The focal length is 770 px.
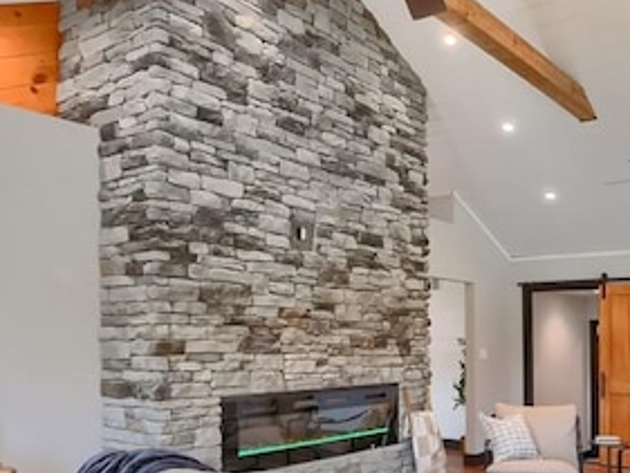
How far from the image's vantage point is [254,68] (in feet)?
16.9

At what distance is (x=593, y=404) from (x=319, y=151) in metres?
6.05

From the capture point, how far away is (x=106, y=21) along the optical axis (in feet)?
15.9

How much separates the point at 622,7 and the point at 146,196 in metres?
3.42

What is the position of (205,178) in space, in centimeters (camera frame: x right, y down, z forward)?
(-64, -33, 473)

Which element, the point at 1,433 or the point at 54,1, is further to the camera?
the point at 54,1

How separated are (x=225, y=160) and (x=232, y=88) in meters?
0.46

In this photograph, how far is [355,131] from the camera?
5.95m

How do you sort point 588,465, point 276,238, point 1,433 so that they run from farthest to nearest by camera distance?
point 588,465
point 276,238
point 1,433

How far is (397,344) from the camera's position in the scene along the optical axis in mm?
6151

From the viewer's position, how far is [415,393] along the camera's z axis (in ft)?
20.5

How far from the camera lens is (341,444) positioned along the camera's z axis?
552 centimetres

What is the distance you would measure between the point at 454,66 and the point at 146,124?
2916mm

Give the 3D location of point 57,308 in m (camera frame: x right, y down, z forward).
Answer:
(-1.41, 0.41, 4.40)

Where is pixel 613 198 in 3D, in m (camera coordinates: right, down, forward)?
(2.91, -0.37, 7.29)

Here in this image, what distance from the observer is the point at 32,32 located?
508cm

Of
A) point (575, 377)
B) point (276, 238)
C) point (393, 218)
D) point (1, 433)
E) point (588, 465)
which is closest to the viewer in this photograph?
point (1, 433)

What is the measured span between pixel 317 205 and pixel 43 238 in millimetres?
1880

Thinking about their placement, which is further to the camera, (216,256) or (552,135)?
(552,135)

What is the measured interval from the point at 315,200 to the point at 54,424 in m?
2.27

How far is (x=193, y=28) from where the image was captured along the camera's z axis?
15.7 ft

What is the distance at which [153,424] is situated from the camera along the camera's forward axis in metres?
4.34

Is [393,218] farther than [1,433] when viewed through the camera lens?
Yes
